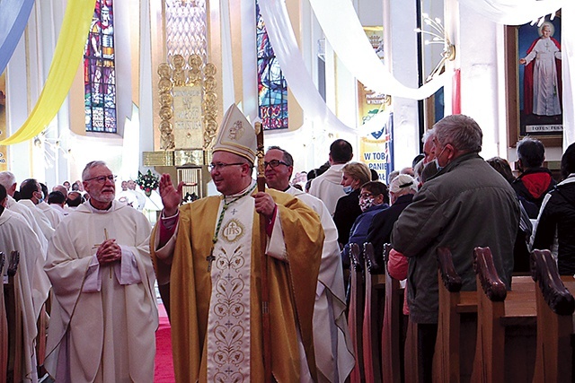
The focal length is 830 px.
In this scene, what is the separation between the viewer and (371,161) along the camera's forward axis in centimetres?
1559

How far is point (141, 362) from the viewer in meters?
4.73

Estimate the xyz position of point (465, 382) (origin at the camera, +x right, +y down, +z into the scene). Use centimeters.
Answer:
(66, 71, 306)

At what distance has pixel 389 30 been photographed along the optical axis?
1331cm

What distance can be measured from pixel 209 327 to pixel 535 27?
19.3ft

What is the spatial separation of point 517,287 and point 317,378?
1.14 m

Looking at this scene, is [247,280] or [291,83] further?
[291,83]

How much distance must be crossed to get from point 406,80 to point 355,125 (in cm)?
377

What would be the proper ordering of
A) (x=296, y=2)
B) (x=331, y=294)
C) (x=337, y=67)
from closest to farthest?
1. (x=331, y=294)
2. (x=337, y=67)
3. (x=296, y=2)

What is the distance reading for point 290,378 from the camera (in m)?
3.61

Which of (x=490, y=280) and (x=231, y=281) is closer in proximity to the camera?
(x=490, y=280)

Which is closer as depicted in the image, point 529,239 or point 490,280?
point 490,280

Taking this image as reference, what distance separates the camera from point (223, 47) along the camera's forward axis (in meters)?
22.2

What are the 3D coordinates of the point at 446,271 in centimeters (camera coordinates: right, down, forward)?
(58, 29, 301)

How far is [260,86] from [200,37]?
2.10 m

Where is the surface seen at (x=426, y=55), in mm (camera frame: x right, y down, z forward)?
(2195, -2160, 13102)

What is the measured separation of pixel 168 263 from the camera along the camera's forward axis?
12.3ft

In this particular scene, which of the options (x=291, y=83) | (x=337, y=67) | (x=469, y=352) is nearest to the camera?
(x=469, y=352)

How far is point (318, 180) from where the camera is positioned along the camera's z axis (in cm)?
686

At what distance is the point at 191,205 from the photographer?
3.88 metres

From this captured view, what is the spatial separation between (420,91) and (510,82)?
136cm

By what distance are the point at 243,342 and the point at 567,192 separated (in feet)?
5.36

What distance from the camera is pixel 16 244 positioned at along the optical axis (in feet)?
18.7
